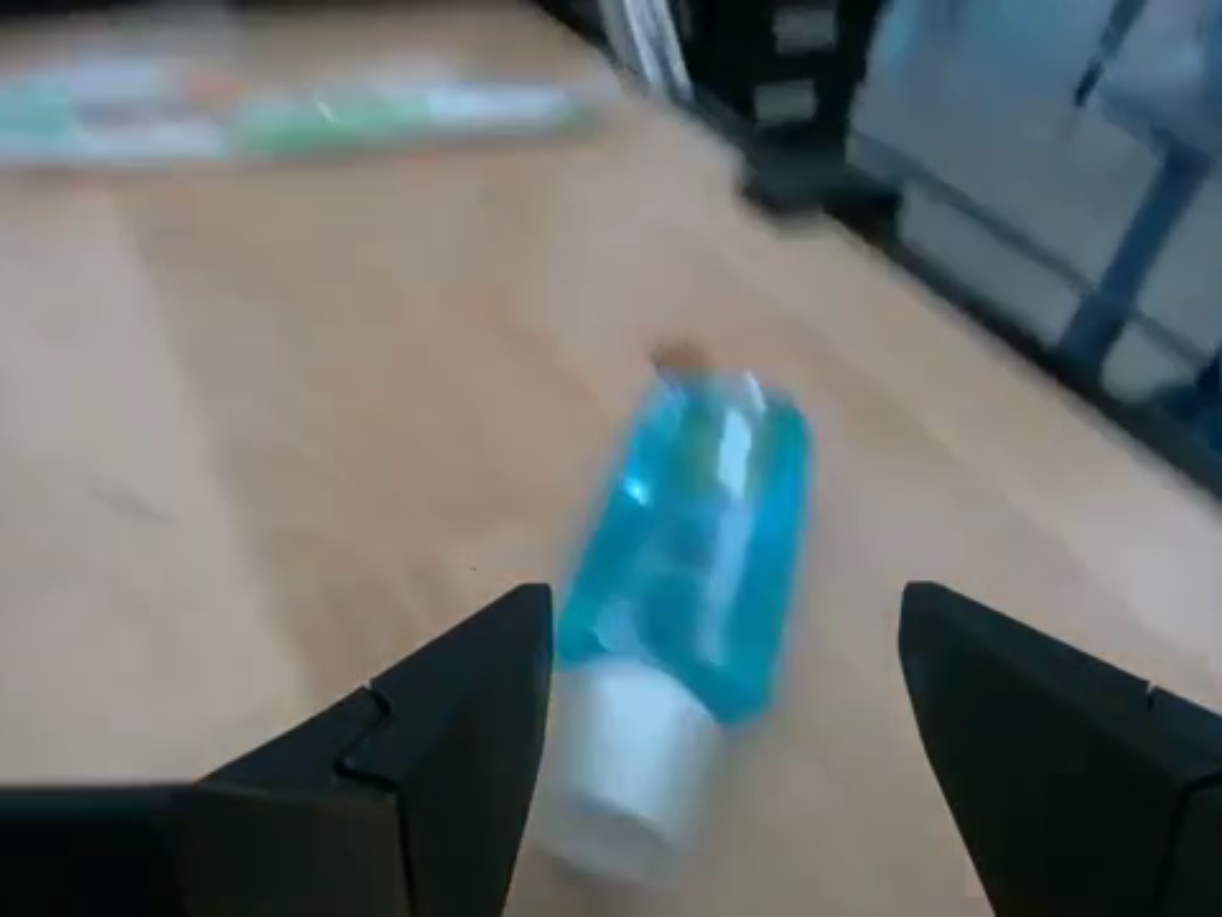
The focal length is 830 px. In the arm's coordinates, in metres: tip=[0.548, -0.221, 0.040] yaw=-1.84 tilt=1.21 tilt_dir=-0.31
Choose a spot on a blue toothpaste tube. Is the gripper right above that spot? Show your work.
Blue toothpaste tube: pixel (681, 592)
Spot straight below the gripper: (712, 648)
Gap right in the picture ≈ -0.004 m
Gap up in the picture ≈ 0.008 m
Picture right, in the arm's axes = (cos(yaw), sin(yaw)) = (cos(-1.84), sin(-1.84)) = (-0.266, -0.964)
Picture up, in the arm's axes = (-sin(yaw), cos(yaw)) = (0.964, -0.266)
Move = gap right × picture right + gap up × picture up = -0.004 × (-0.266, -0.964) + 0.008 × (0.964, -0.266) = (0.009, 0.002) m
New position = tip + move = (0.548, -0.221) + (0.009, 0.002) = (0.557, -0.219) m
Distance to move = √(0.009² + 0.002²) = 0.009 m
Lined up (within 0.02 m)? 0.009 < 0.02, so yes
